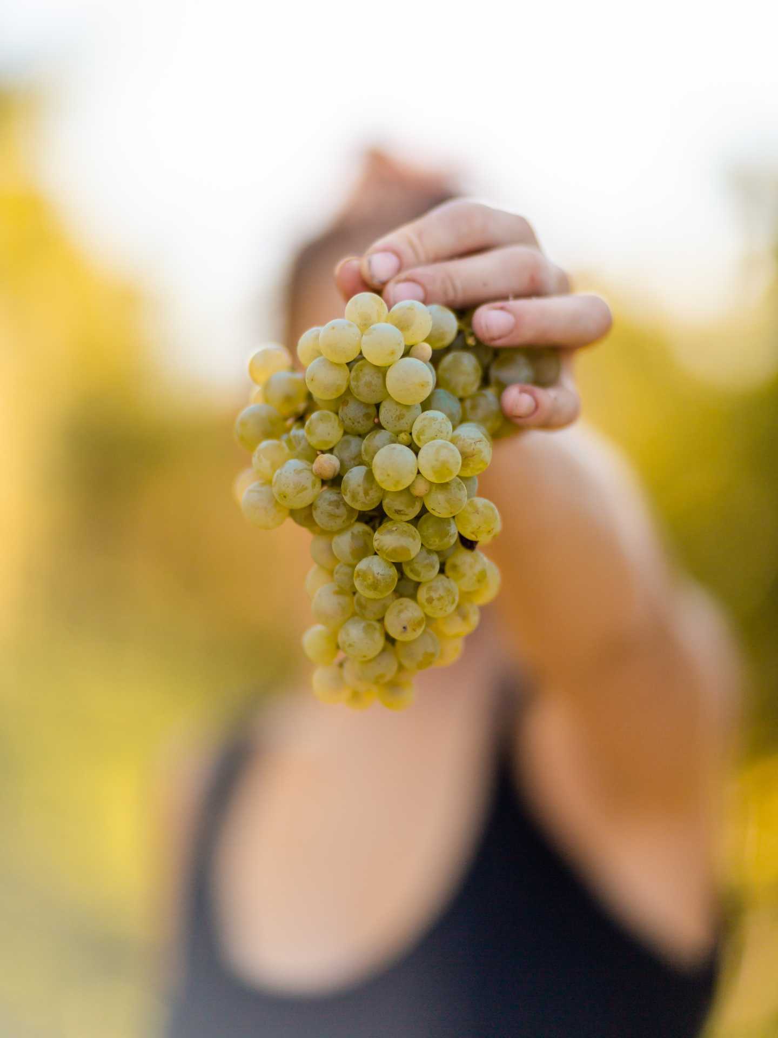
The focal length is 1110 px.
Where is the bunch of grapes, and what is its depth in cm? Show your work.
Position in the image: (385, 486)
Edges: (382, 299), (382, 700)
Apparent span = 700 - 299 = 401 px
True span ≈ 14.0 cm
Depth = focal length * true span / apparent span = 1110 * 14.0 / 401 = 38.8 cm
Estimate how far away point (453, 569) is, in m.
0.393
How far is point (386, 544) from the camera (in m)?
0.372
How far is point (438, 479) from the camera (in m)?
0.367
